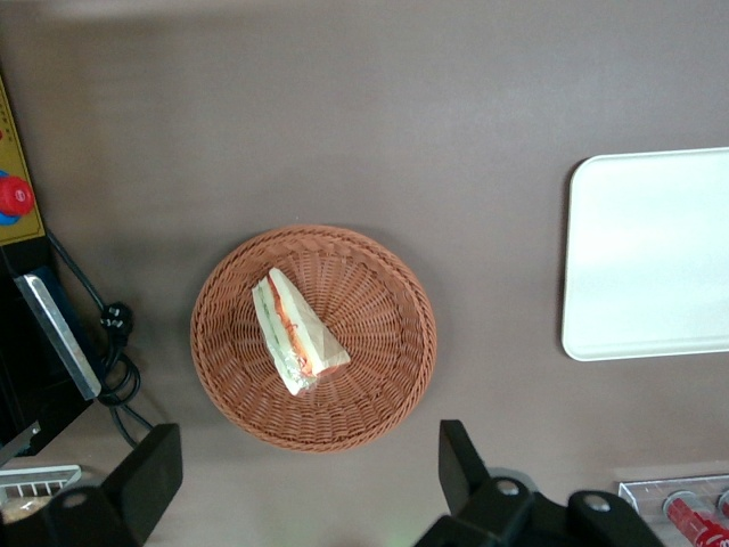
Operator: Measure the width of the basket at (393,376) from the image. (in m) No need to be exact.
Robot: 0.29 m
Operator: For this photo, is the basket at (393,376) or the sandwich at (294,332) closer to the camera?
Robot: the sandwich
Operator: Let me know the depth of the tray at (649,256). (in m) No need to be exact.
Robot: 0.56 m
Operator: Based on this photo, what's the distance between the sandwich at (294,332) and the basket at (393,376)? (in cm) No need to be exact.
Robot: 16 cm
